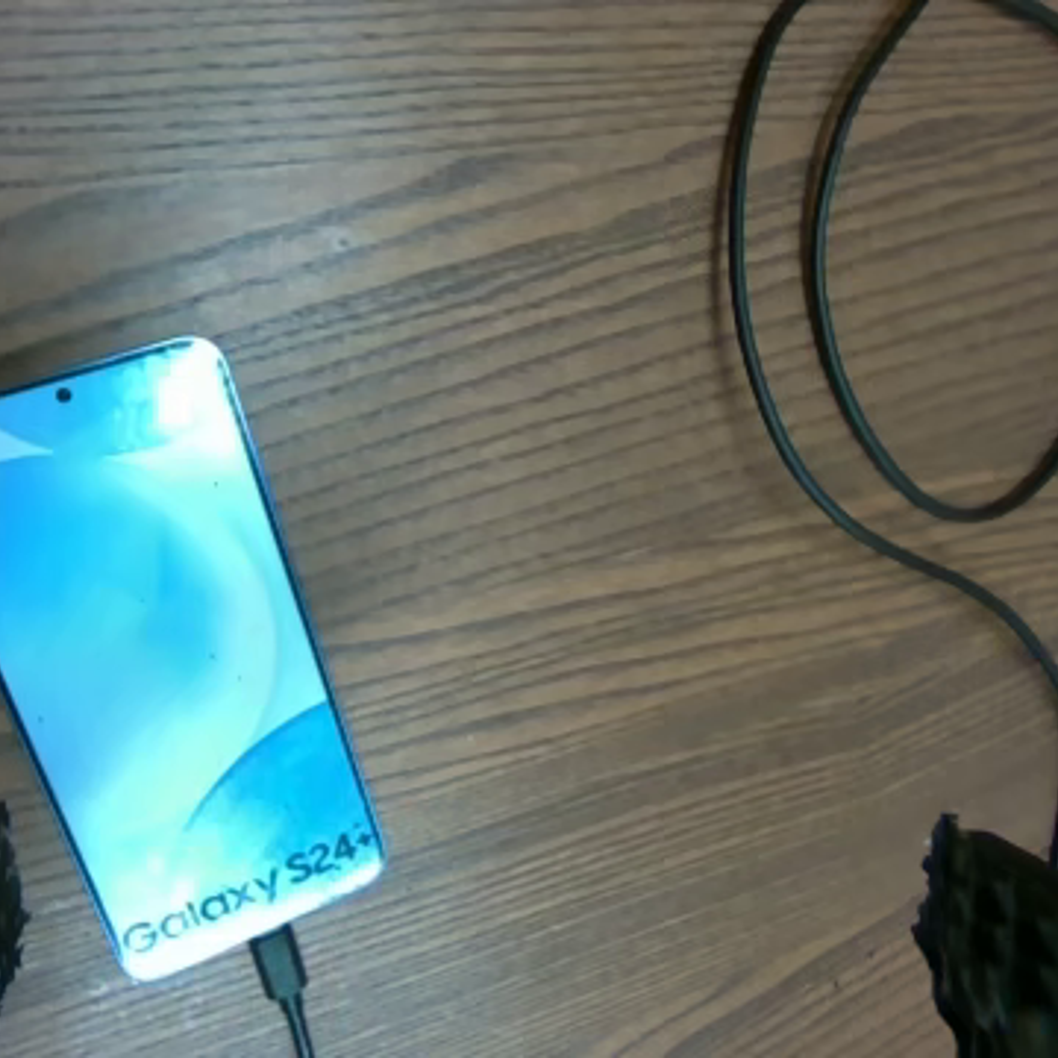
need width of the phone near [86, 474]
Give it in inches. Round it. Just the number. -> 3
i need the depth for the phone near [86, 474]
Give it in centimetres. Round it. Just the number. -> 22
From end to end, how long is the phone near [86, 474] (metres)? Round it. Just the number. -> 0.16
